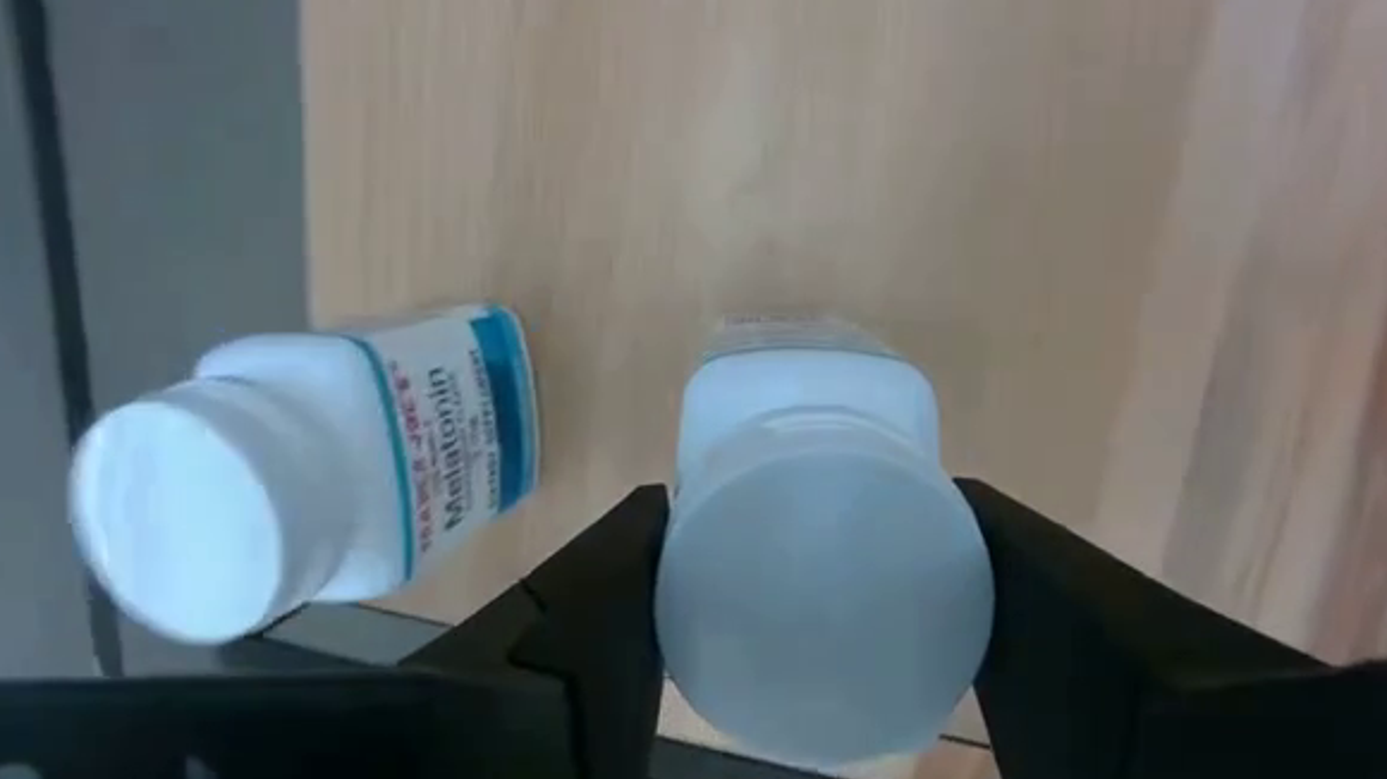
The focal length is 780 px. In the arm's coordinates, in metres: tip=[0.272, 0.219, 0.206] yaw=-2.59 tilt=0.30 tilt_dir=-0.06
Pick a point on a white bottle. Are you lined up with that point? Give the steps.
White bottle: pixel (809, 546)
Where the gripper would land: (801, 523)
Gap right in the image ≈ 0.006 m
Gap up in the image ≈ 0.007 m (as if seen from straight overhead; perspective puts the point's pixel below the landing spot)
Image right, in the arm's axes = (cos(yaw), sin(yaw)) = (cos(-2.59), sin(-2.59)) = (-0.852, -0.524)
Image up, in the arm's axes = (-sin(yaw), cos(yaw)) = (0.524, -0.852)
Move = gap right × image right + gap up × image up = 0.006 × (-0.852, -0.524) + 0.007 × (0.524, -0.852) = (-0.001, -0.009) m
Goal = tip + move = (0.272, 0.219) + (-0.001, -0.009) = (0.271, 0.210) m
Length of the move = √((-0.001)² + (-0.009)²) = 0.009 m
Lined up (within 0.02 m)? 0.009 < 0.02, so yes
